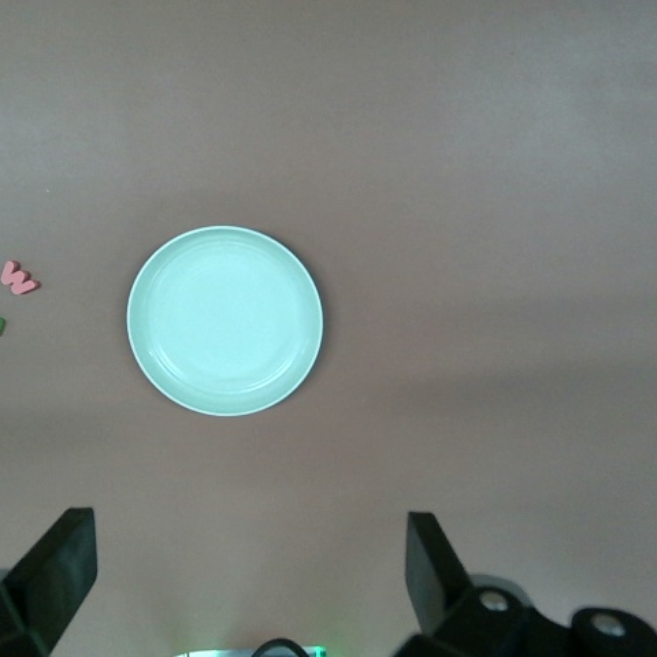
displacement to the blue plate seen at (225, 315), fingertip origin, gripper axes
In the tool frame, the blue plate is offset from the fingertips by 5.4 centimeters left, 3.0 centimeters up and 39.9 centimeters forward.

